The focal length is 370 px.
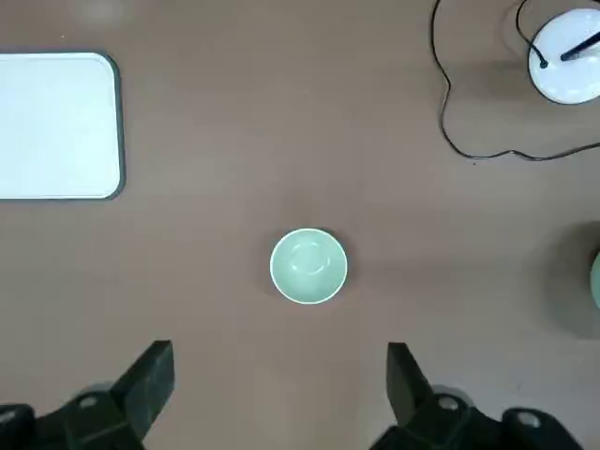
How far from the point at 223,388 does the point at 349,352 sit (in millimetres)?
236

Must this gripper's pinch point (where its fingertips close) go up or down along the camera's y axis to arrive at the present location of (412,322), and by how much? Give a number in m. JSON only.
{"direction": "down", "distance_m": 0.109}

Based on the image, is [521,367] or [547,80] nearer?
[547,80]

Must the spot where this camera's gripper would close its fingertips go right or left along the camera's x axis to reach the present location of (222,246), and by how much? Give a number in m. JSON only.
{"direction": "left", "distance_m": 0.128}

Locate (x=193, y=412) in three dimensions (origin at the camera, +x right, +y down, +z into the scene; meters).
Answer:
(-0.198, 0.335, 0.662)

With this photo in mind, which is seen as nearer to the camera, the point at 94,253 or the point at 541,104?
the point at 541,104

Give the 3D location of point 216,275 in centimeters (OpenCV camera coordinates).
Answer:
(-14.9, 7.8, 63.3)

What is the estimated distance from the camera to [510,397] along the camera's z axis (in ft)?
2.069

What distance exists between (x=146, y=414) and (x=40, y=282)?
676 millimetres

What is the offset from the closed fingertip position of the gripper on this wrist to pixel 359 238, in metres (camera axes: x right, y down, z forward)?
(0.106, -0.036, 0.459)

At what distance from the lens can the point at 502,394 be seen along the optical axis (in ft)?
2.069

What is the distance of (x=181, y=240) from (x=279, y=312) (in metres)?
0.212

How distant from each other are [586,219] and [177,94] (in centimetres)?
70.7

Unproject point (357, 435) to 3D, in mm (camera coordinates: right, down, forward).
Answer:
(101, 370, 651)

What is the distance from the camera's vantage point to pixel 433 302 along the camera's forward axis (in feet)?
2.034

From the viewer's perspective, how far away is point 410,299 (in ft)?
2.039

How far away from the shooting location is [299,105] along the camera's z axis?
59.6cm

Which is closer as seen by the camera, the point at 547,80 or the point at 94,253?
the point at 547,80

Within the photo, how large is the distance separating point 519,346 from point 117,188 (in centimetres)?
74.1

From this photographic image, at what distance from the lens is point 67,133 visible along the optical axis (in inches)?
24.13

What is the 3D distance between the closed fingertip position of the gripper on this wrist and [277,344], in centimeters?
50.9

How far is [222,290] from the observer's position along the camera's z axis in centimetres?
63.5

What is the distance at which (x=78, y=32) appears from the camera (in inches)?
23.57

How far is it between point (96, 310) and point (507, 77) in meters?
0.803

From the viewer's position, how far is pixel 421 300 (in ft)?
2.036
